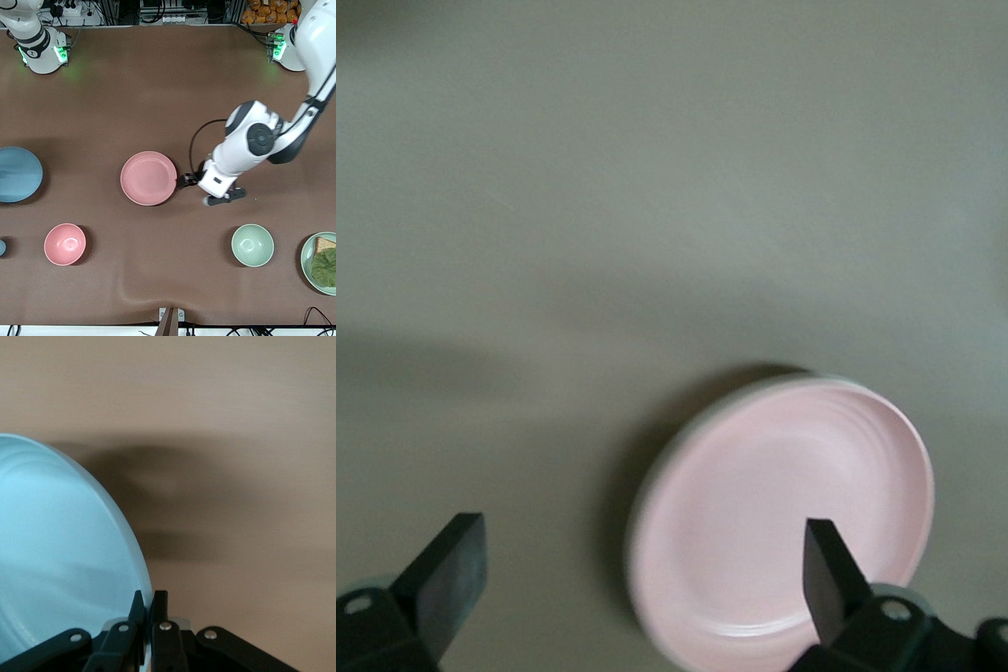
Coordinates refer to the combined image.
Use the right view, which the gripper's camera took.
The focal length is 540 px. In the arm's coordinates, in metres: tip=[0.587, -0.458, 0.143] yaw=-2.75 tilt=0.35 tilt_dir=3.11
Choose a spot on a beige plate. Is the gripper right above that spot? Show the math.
Beige plate: at (648, 494)
Where the gripper would land: (580, 406)
Gap right in the picture ~ 0.032 m
Gap up in the picture ~ -0.047 m
Picture right, in the arm's axes = (cos(yaw), sin(yaw)) = (cos(-2.75), sin(-2.75)) = (-0.924, -0.382)
Picture up, in the arm's axes = (-sin(yaw), cos(yaw)) = (0.382, -0.924)
Move = gap right * picture right + gap up * picture up = 0.032 * (-0.924, -0.382) + (-0.047) * (0.382, -0.924) = (-0.048, 0.031) m
New position = tip + move = (0.587, -0.458) + (-0.048, 0.031) = (0.539, -0.427) m
Length of the move = sqrt((-0.048)**2 + 0.031**2) = 0.057 m
Lined up (within 0.02 m)? 0.057 >= 0.02, so no
